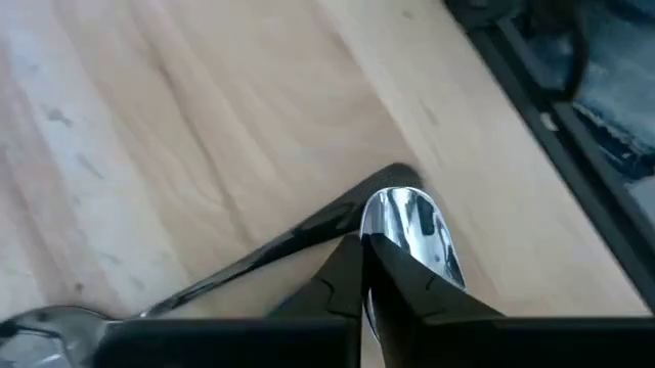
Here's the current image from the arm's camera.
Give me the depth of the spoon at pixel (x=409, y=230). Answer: approximately 109 millimeters
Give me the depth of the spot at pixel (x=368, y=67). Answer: approximately 113 millimeters
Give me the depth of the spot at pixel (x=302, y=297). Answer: approximately 65 millimeters
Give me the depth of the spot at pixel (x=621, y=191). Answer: approximately 113 millimeters
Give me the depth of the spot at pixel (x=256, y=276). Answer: approximately 108 millimeters
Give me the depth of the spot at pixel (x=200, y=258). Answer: approximately 108 millimeters
